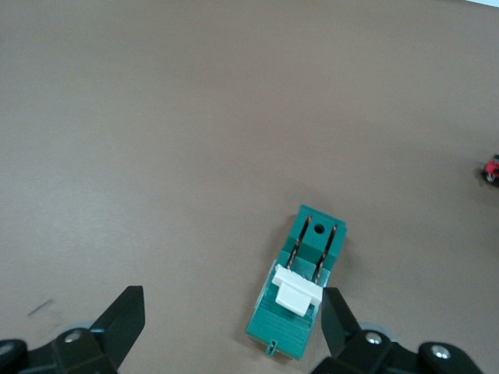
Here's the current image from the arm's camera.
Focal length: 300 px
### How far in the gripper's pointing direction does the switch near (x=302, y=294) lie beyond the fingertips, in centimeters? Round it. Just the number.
5

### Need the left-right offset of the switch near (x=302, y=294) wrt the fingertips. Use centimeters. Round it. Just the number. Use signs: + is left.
-5

